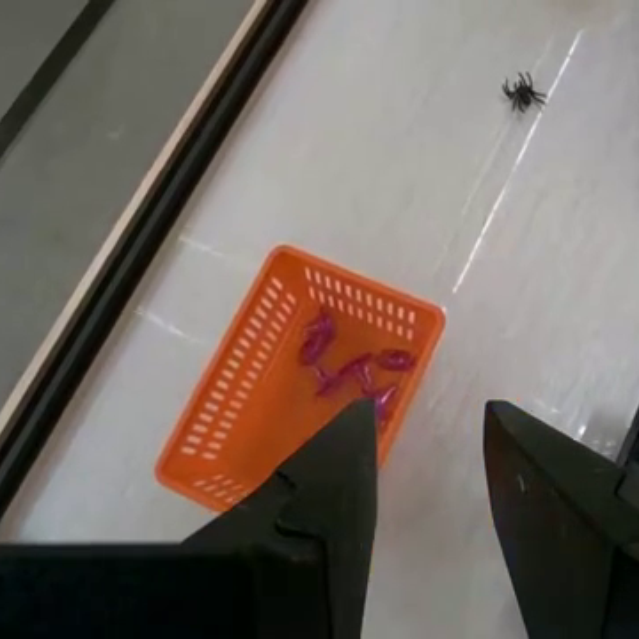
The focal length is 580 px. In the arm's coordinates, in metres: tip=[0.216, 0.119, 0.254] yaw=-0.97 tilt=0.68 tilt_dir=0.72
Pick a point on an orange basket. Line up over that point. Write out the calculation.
Orange basket: pixel (254, 414)
Where the gripper would land: (438, 493)
Gap right in the picture: about -0.117 m
Gap up in the picture: about 0.049 m
Picture right, in the arm's axes = (cos(yaw), sin(yaw)) = (cos(-0.97), sin(-0.97)) = (0.565, -0.825)
Picture up, in the arm's axes = (-sin(yaw), cos(yaw)) = (0.825, 0.565)
Move = gap right * picture right + gap up * picture up = -0.117 * (0.565, -0.825) + 0.049 * (0.825, 0.565) = (-0.026, 0.124) m
New position = tip + move = (0.216, 0.119) + (-0.026, 0.124) = (0.190, 0.243) m
Length of the move = sqrt((-0.026)^2 + 0.124^2) = 0.127 m
Lined up before the move (within 0.02 m)? 0.127 >= 0.02, so no
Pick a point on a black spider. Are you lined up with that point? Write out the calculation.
Black spider: pixel (522, 94)
Where the gripper would land: (438, 493)
Gap right in the picture: about 0.072 m
Gap up in the picture: about 0.283 m
Picture right, in the arm's axes = (cos(yaw), sin(yaw)) = (cos(-0.97), sin(-0.97)) = (0.565, -0.825)
Picture up, in the arm's axes = (-sin(yaw), cos(yaw)) = (0.825, 0.565)
Move = gap right * picture right + gap up * picture up = 0.072 * (0.565, -0.825) + 0.283 * (0.825, 0.565) = (0.274, 0.100) m
New position = tip + move = (0.216, 0.119) + (0.274, 0.100) = (0.490, 0.219) m
Length of the move = sqrt(0.274^2 + 0.100^2) = 0.292 m
Lined up (within 0.02 m)? 0.292 >= 0.02, so no
